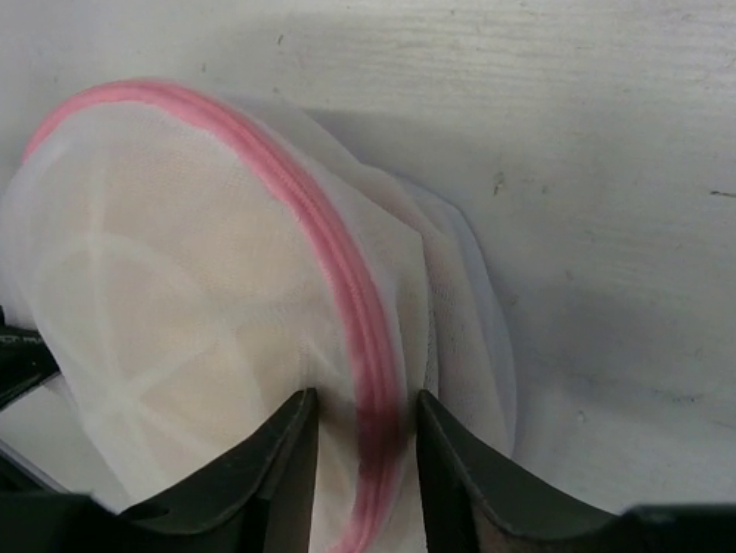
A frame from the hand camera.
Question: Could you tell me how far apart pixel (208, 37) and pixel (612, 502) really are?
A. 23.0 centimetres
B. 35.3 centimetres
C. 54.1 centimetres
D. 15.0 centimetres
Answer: A

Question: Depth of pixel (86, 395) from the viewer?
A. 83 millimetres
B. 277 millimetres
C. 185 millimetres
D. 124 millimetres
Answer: C

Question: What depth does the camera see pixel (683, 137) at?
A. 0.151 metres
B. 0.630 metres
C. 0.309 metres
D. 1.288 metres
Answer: A

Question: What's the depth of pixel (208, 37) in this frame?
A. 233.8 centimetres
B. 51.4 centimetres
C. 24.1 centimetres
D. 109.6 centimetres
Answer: C

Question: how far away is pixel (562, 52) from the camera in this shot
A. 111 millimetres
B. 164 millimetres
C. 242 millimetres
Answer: B

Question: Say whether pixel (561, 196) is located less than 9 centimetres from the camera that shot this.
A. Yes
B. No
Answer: B

